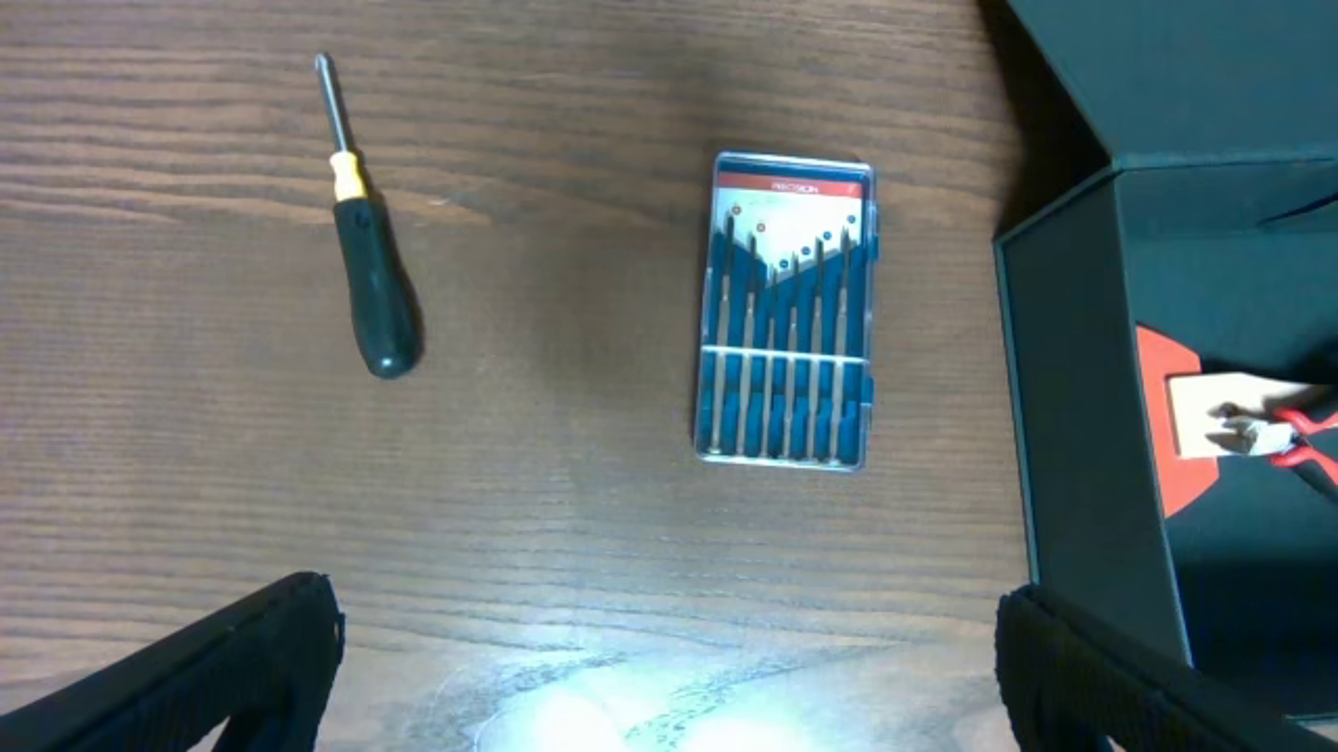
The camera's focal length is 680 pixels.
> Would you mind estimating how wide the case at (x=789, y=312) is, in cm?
7.2 centimeters
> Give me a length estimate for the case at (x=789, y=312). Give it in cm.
13.5 centimeters
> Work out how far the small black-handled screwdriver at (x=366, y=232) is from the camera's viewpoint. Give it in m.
0.278 meters
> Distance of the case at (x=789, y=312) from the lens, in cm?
28.9 centimeters
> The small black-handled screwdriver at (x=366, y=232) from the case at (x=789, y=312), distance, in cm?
17.8 centimeters
